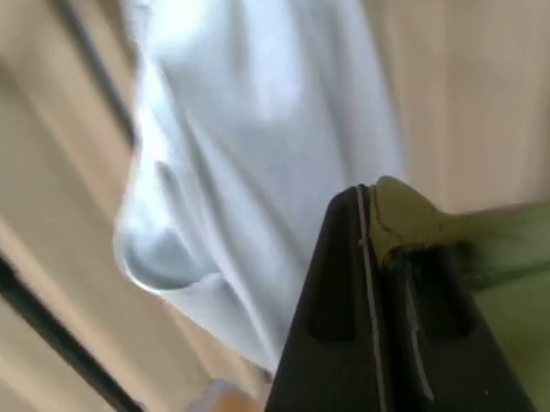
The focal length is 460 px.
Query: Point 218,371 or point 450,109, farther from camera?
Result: Point 218,371.
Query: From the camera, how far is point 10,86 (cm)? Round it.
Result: 62 centimeters.
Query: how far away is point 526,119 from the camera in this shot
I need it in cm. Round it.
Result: 74 centimeters.
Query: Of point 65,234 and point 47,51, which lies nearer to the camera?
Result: Point 47,51.
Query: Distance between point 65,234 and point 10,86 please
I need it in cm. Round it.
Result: 23 centimeters.
